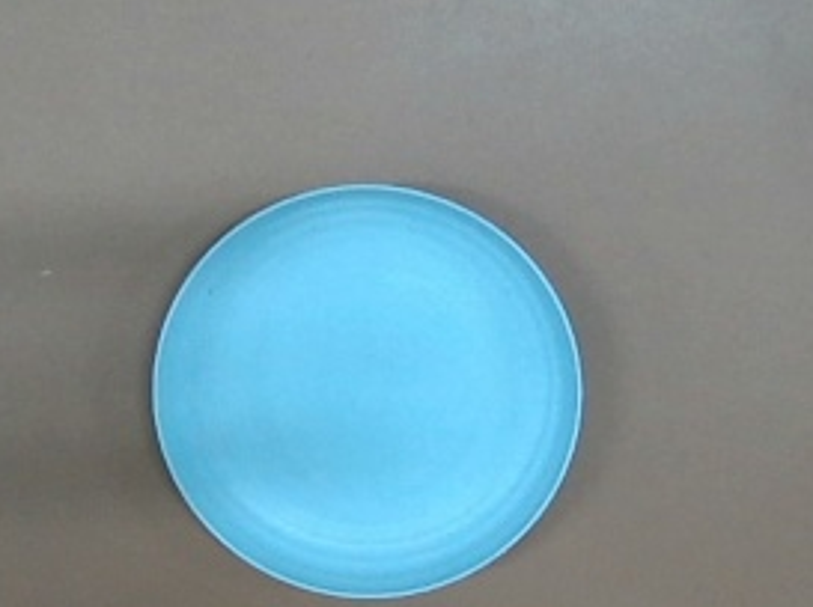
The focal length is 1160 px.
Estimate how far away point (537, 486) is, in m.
0.560
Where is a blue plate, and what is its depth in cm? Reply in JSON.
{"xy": [370, 379], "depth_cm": 55.7}
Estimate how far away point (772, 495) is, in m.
0.572
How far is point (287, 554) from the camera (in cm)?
56.7
